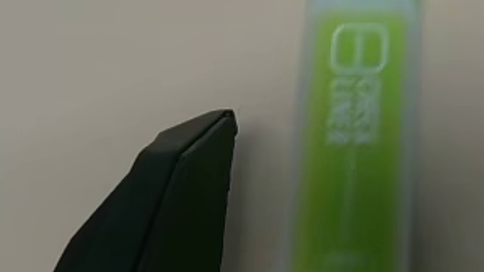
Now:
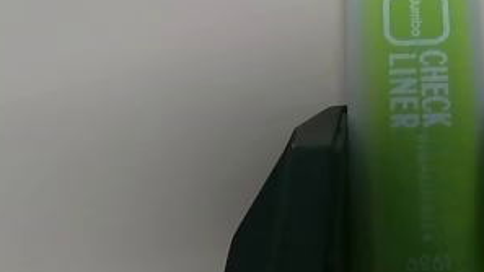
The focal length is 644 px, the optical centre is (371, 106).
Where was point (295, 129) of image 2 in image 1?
moved
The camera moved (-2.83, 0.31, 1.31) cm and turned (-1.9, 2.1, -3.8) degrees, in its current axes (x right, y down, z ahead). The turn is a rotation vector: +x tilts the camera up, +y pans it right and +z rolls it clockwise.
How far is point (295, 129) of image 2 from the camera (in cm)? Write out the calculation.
In image 1: it moved, so can't triangulate
Depth ≈ 11.2 cm
